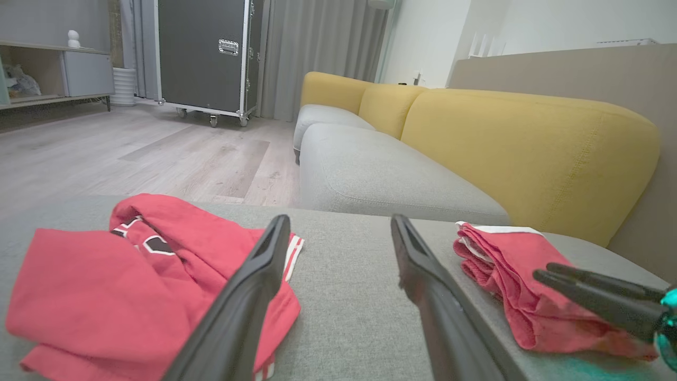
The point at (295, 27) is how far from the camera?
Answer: 3.08 m.
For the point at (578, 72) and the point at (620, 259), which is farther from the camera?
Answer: The point at (578, 72).
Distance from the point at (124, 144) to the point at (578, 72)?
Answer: 2.34 m.
